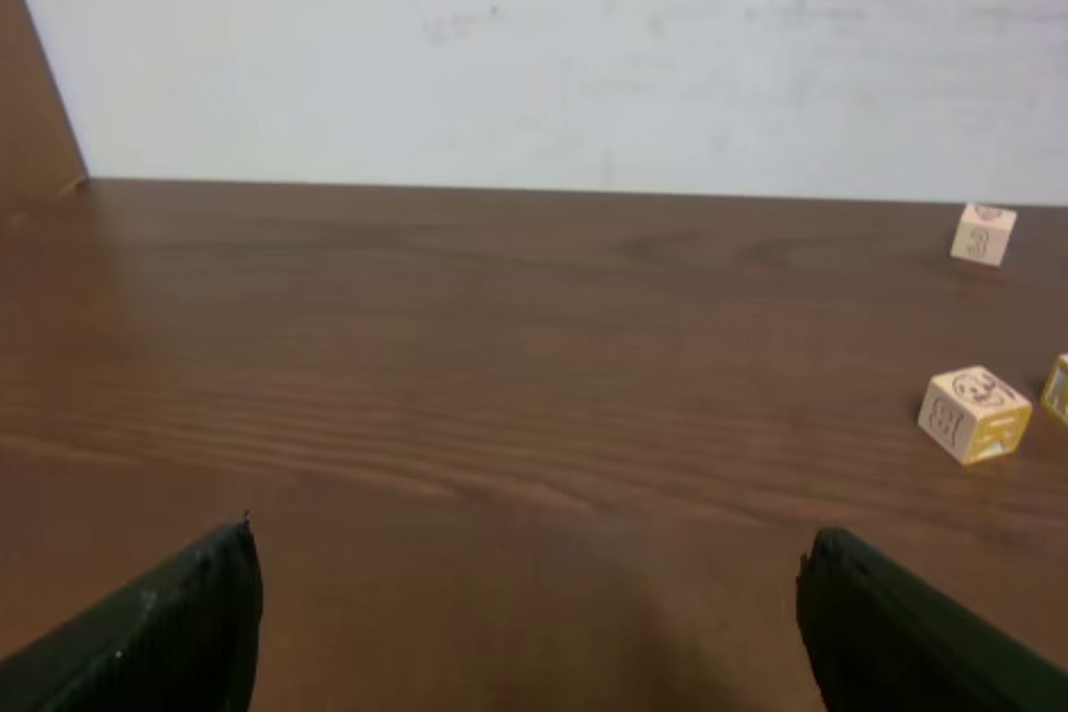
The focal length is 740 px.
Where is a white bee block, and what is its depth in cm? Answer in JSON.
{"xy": [987, 223], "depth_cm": 47.6}
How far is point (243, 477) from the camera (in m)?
0.349
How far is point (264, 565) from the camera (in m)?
0.304
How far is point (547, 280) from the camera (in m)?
0.496
